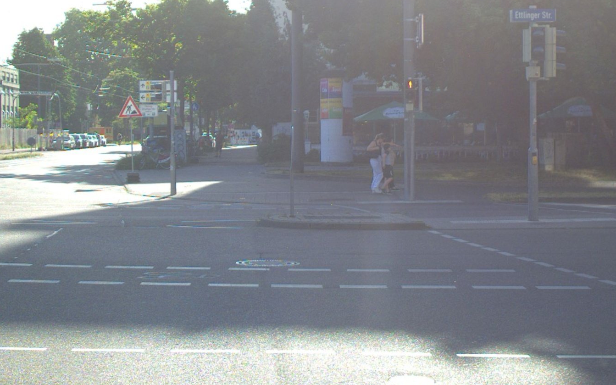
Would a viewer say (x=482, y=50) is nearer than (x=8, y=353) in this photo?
No

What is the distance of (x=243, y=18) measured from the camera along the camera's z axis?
77.2 meters

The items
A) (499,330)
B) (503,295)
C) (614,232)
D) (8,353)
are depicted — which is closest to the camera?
(8,353)

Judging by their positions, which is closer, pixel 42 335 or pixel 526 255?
pixel 42 335

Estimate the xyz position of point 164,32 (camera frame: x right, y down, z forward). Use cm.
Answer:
(-697, -775, 7626)

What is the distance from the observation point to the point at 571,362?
449 inches

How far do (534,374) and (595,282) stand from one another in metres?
6.64

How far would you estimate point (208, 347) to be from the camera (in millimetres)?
11769

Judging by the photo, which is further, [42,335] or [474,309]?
[474,309]

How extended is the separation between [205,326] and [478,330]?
2.28 meters

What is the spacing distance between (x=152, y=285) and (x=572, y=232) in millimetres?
9167

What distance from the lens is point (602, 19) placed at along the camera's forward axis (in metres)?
42.4

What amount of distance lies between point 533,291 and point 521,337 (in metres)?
3.63

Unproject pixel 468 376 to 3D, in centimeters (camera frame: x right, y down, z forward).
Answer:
(107, 123, 1060)

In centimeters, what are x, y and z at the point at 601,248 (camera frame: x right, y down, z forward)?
(397, 74, 2132)

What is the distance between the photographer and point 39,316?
13512 mm

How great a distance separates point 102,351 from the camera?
37.8ft

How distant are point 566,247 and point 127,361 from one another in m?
11.4

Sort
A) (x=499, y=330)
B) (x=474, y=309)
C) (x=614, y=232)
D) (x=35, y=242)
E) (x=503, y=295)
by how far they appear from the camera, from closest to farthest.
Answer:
(x=499, y=330) → (x=474, y=309) → (x=503, y=295) → (x=35, y=242) → (x=614, y=232)

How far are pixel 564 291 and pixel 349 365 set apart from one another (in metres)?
5.90

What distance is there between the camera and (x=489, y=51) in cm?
4692

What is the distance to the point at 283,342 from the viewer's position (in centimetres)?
1209

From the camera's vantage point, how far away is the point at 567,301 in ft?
50.5
